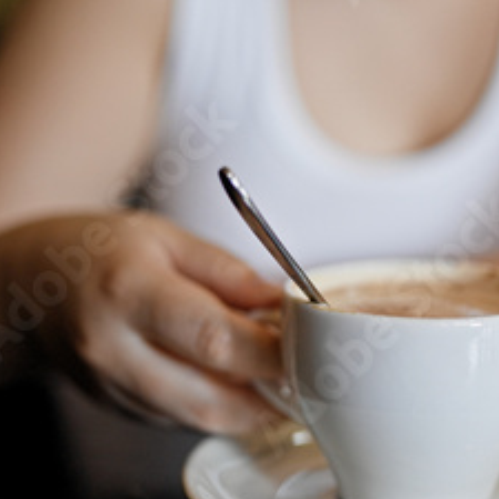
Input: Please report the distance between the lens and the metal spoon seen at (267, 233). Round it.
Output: Roughly 54 centimetres.
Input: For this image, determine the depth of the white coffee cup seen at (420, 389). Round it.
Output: Roughly 50 centimetres.
